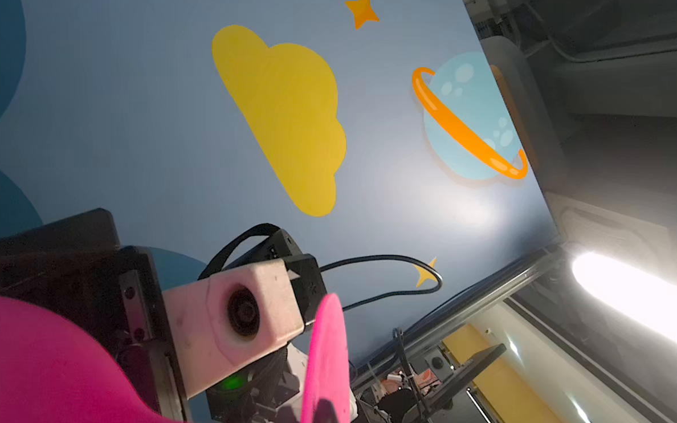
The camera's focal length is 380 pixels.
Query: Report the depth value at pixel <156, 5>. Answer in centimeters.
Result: 58.8 cm.
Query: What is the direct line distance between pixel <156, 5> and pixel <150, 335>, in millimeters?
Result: 583 mm.
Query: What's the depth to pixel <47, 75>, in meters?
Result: 0.580 m.
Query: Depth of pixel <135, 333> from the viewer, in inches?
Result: 7.4 in.
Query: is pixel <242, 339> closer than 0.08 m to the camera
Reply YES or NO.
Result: NO.
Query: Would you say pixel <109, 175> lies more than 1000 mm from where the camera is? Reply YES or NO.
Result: NO.
